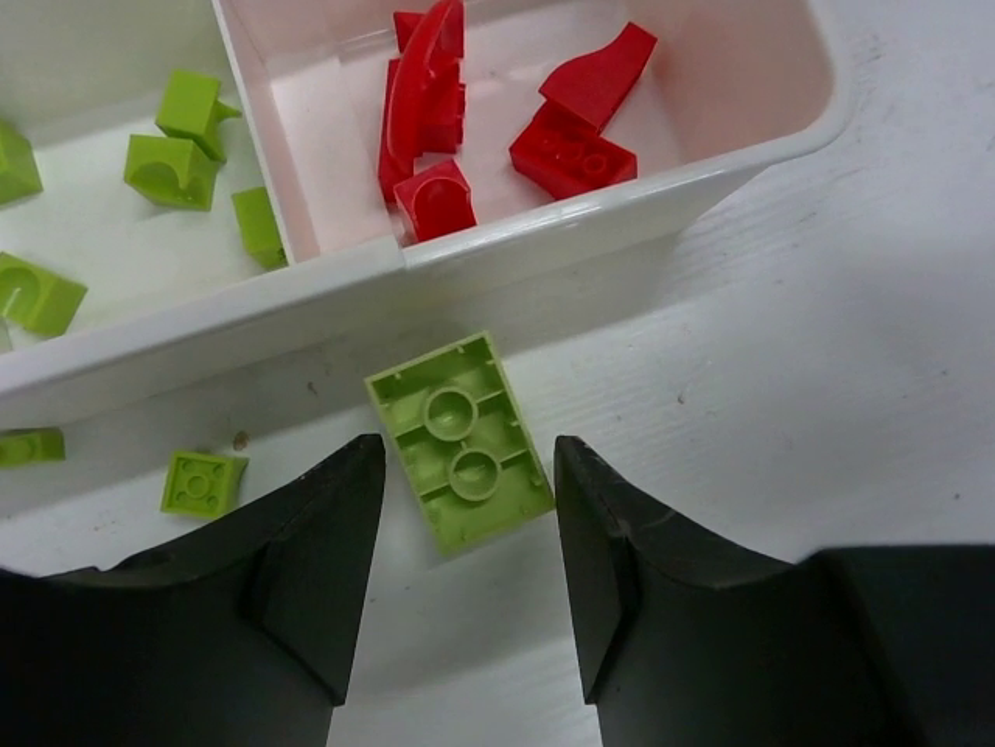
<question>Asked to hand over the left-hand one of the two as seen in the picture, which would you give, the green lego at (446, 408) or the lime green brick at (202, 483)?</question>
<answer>the lime green brick</answer>
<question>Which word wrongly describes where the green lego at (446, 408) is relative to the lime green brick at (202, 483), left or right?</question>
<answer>left</answer>
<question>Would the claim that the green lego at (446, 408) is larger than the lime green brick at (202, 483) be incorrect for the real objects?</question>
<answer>no</answer>
